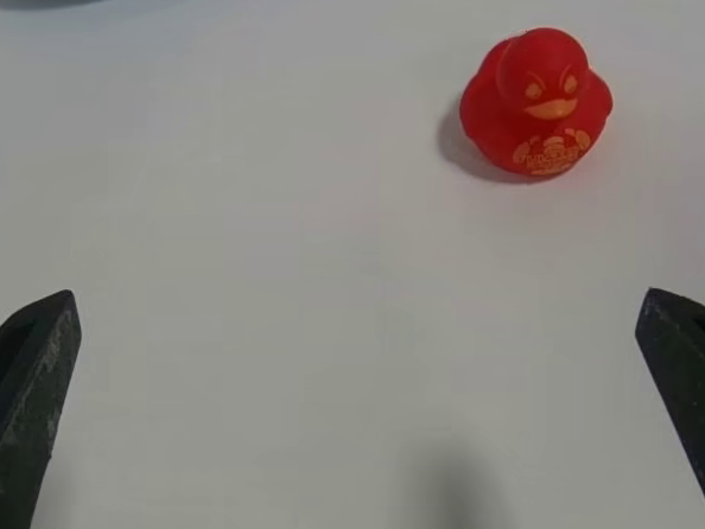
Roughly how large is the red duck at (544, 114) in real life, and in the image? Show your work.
True span ~ 4.2 cm
Edge pixels: (490, 52), (581, 156)
Span in the image = sqrt((581 - 490)**2 + (156 - 52)**2) = 138 px
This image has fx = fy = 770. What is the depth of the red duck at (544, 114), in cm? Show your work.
Distance from the camera = focal length * true span / span in the image = 770 * 4.2 / 138 = 23.4 cm
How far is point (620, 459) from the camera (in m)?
0.179
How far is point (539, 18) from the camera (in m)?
0.294
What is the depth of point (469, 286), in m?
0.220
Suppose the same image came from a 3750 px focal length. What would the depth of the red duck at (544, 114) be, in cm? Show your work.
Distance from the camera = focal length * true span / span in the image = 3750 * 4.2 / 138 = 114.1 cm
